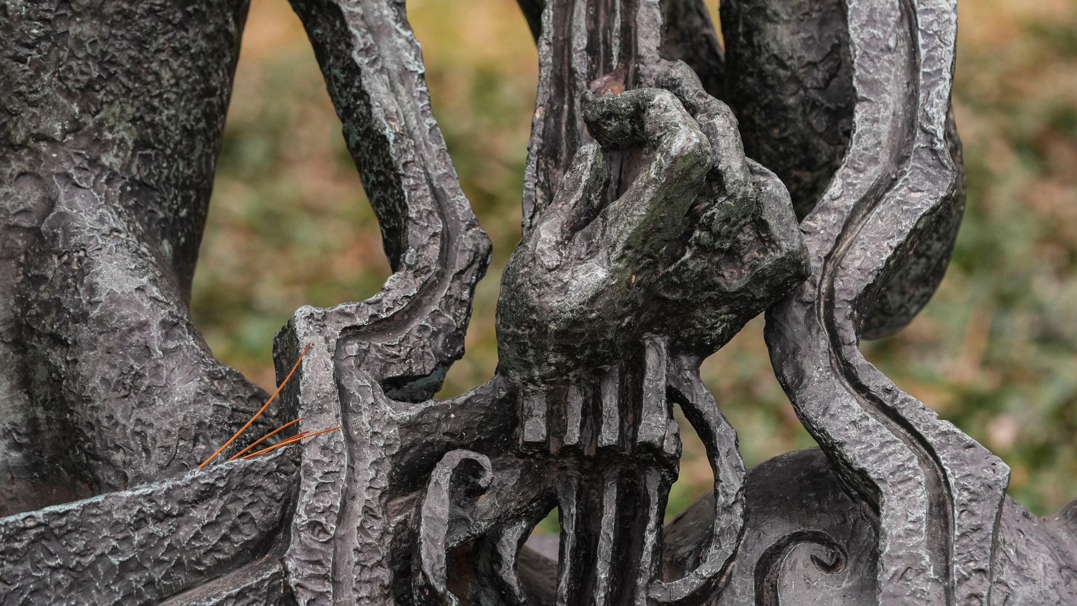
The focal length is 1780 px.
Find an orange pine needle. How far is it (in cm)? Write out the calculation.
Position in the image: (260, 410)
Edges: (200, 468), (309, 343)
Size in pixels = √((309 − 200)² + (468 − 343)²) = 166 px
True size ≈ 7.5 cm
Distance = focal length × true size / size in pixels = 1780 × 7.5 / 166 = 80.4 cm
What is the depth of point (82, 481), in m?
0.821
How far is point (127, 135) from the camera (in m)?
0.863
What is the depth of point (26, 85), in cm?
83.8
